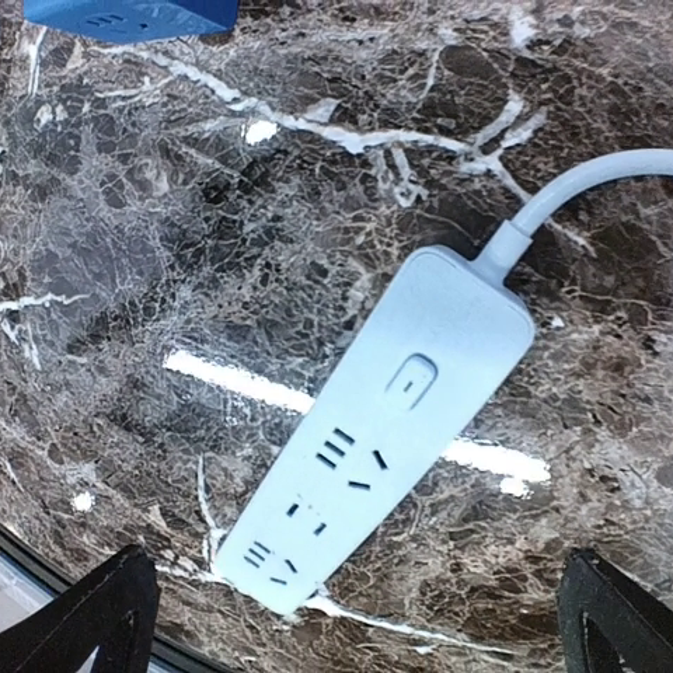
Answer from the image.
Operator: If a robot mixed up left and right and fetched what it thought was the left one of the white power strip at (445, 335) and the blue cube at (121, 21) in this image, which would it bring, the blue cube at (121, 21) or the white power strip at (445, 335)?
A: the blue cube B: the white power strip
Robot: B: the white power strip
Operator: Which of the white power strip at (445, 335) or the blue cube at (121, 21) would come nearer the other if slid leftward in the camera's view?
A: the white power strip B: the blue cube
Robot: A: the white power strip
